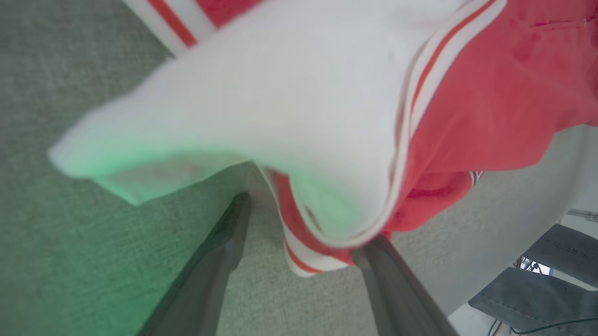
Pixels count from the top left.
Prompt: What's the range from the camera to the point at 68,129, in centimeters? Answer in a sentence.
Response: From the viewpoint of this photo, the point at 68,129 is 7.2 cm away.

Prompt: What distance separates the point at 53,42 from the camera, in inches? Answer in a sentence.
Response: From the viewpoint of this photo, the point at 53,42 is 2.7 in away.

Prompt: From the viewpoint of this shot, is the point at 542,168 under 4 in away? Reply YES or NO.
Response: NO.

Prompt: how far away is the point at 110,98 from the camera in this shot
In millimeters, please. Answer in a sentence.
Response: The camera sees the point at 110,98 at a depth of 74 mm.

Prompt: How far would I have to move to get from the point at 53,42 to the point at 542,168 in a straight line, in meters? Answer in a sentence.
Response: The actual distance between the point at 53,42 and the point at 542,168 is close to 0.325 m.

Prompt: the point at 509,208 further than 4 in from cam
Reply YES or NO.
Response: YES.

